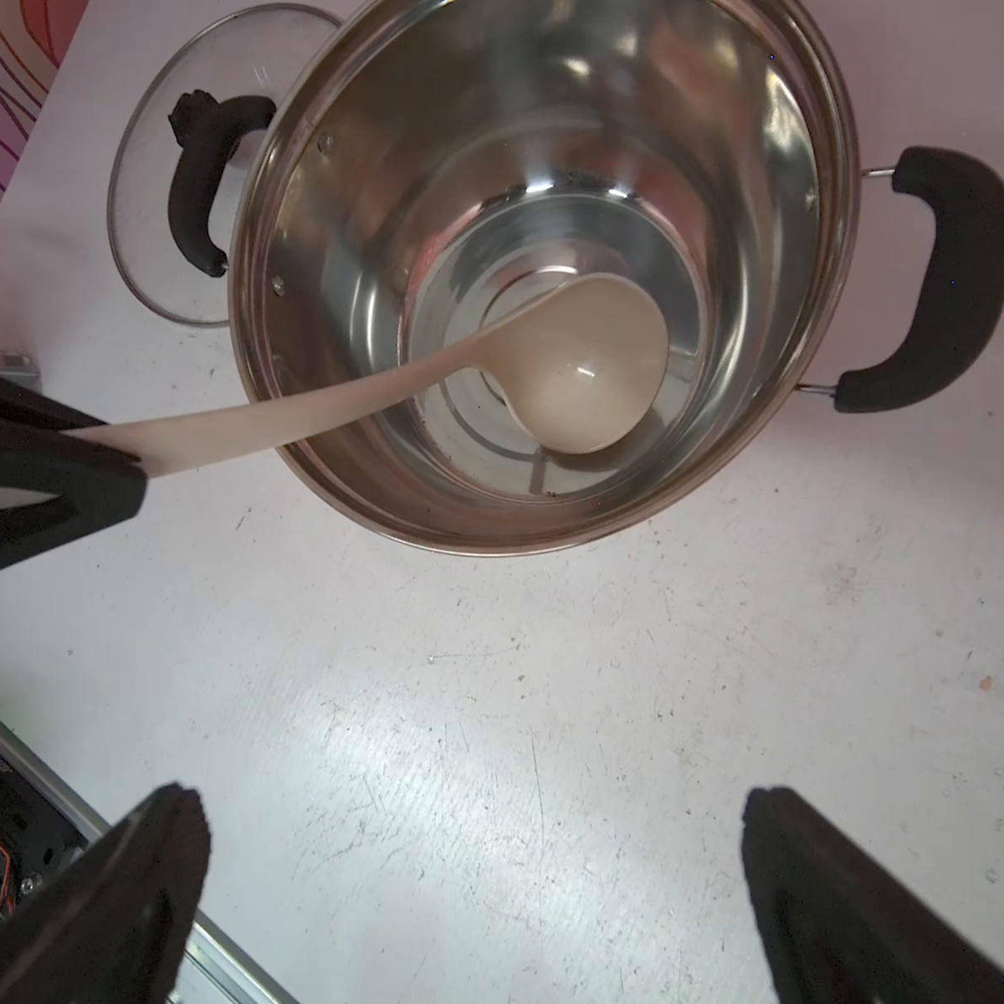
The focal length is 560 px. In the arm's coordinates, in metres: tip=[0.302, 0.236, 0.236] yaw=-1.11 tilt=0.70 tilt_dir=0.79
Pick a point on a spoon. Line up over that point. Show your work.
Spoon: pixel (575, 353)
Spot straight below the gripper: (596, 680)
Gap right in the picture ≈ 0.000 m
Gap up in the picture ≈ 0.153 m
Picture right, in the arm's axes = (cos(yaw), sin(yaw)) = (cos(-1.11), sin(-1.11)) = (0.445, -0.896)
Picture up, in the arm's axes = (-sin(yaw), cos(yaw)) = (0.896, 0.445)
Move = gap right × picture right + gap up × picture up = 0.000 × (0.445, -0.896) + 0.153 × (0.896, 0.445) = (0.137, 0.068) m
New position = tip + move = (0.302, 0.236) + (0.137, 0.068) = (0.439, 0.304) m
Length of the move = √(0.137² + 0.068²) = 0.153 m
Lined up before moving (within 0.02 m)? 0.153 ≥ 0.02, so no
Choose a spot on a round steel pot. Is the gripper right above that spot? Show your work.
Round steel pot: pixel (497, 148)
Spot straight below the gripper: (596, 680)
Gap right in the picture ≈ -0.044 m
Gap up in the picture ≈ 0.283 m
Picture right, in the arm's axes = (cos(yaw), sin(yaw)) = (cos(-1.11), sin(-1.11)) = (0.445, -0.896)
Picture up, in the arm's axes = (-sin(yaw), cos(yaw)) = (0.896, 0.445)
Move = gap right × picture right + gap up × picture up = -0.044 × (0.445, -0.896) + 0.283 × (0.896, 0.445) = (0.234, 0.165) m
New position = tip + move = (0.302, 0.236) + (0.234, 0.165) = (0.536, 0.401) m
Length of the move = √(0.234² + 0.165²) = 0.286 m
Lined up (within 0.02 m)? 0.286 ≥ 0.02, so no
